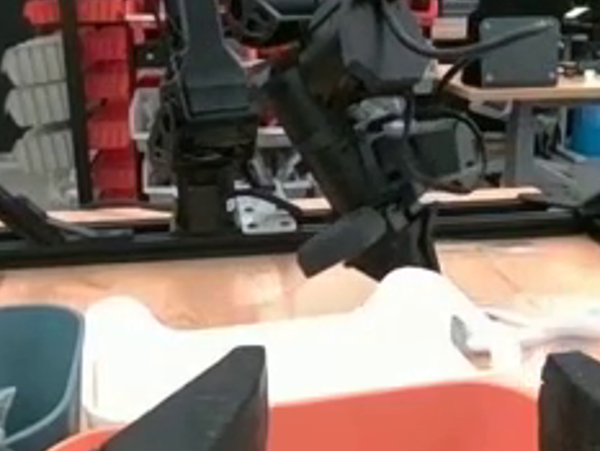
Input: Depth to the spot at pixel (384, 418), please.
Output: 36.4 centimetres
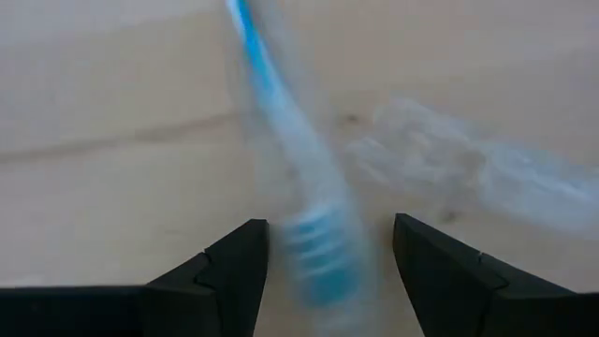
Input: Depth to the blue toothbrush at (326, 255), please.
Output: 10.7 centimetres
